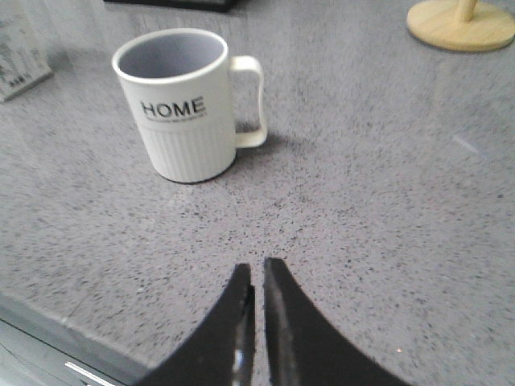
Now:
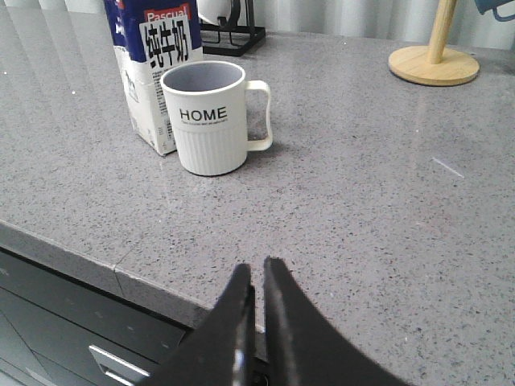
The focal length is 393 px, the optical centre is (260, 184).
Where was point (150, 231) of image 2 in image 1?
[112, 266]
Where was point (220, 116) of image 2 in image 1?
[195, 109]
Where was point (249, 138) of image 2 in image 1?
[238, 130]
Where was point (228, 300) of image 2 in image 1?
on the gripper
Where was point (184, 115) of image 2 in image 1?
[148, 110]
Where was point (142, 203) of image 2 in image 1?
[103, 224]
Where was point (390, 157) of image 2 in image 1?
[415, 153]
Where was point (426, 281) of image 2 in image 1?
[473, 346]
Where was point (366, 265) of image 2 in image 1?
[393, 321]
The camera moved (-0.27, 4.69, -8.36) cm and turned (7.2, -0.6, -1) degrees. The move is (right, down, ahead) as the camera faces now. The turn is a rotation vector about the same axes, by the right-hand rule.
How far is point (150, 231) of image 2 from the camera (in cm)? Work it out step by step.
Same point in image 1: (112, 266)
Lens distortion: small
Without the rotation = (112, 266) rotated by (-7.2, 0.6, 1) degrees = (110, 316)
Parallax in y = 316 - 231 = 85 px
Pixels from centre = 316 - 184 = 132 px
Depth = (focal length · move down - pixels from centre · move ahead) / parallax = (393 · 4.69 - 132 · (-8.36)) / 85 = (1843.17 - (-1103.52)) / 85 = 2946.69 / 85 = 34.7 cm
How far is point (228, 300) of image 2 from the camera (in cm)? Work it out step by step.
Same point in image 1: it moves with the camera, so can't triangulate
Estimated depth ≈ 8.9 cm
